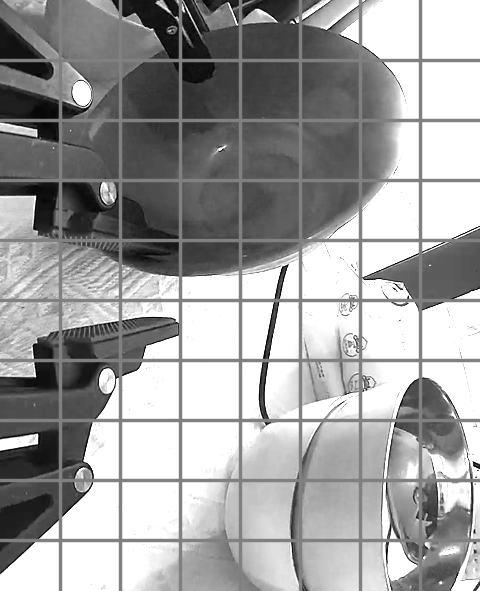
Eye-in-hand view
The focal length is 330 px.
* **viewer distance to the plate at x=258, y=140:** 7 inches.
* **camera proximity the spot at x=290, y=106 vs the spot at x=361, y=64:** The spot at x=361, y=64.
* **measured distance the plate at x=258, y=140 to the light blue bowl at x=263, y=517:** 8 inches.
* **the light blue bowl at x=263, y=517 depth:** 4 inches.
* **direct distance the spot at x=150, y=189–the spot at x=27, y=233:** 3 inches.
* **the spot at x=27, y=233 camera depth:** 5 inches.
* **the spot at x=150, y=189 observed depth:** 7 inches.
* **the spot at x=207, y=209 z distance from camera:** 7 inches.
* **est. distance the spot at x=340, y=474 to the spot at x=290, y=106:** 7 inches.
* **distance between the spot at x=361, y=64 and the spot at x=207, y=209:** 5 inches.
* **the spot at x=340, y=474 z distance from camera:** 4 inches.
